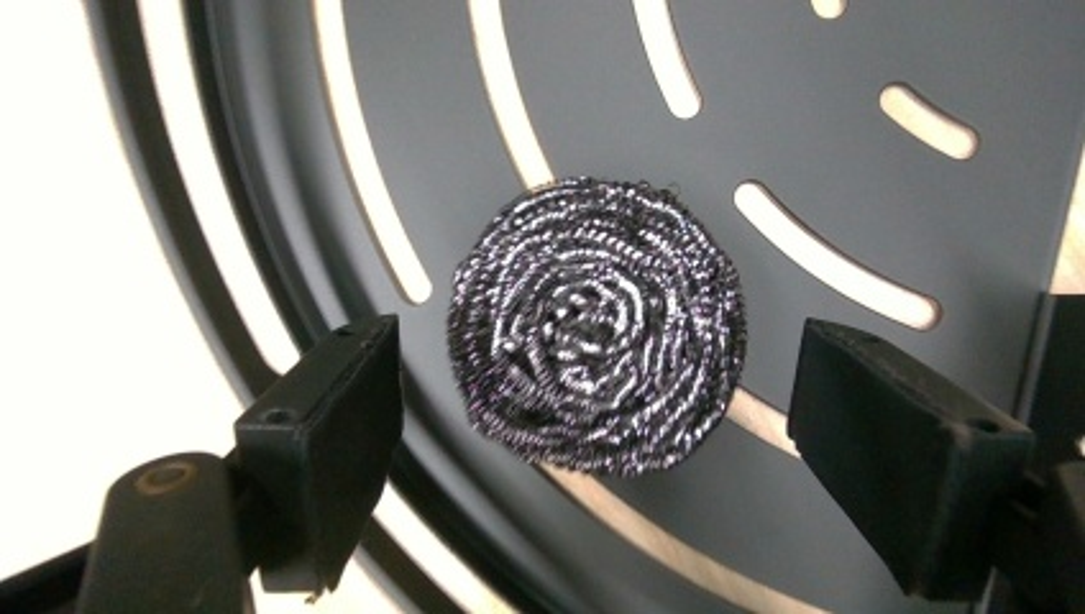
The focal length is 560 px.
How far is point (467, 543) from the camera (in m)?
0.147
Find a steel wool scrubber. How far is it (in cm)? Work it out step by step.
Position in the image: (594, 323)
Endpoints: (448, 309), (746, 342)
Apparent span = √((746 − 448)² + (342 − 309)²) = 300 px
True span ≈ 5.7 cm
Depth = focal length × true span / apparent span = 560 × 5.7 / 300 = 10.6 cm
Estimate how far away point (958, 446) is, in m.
0.064
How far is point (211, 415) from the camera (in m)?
0.151
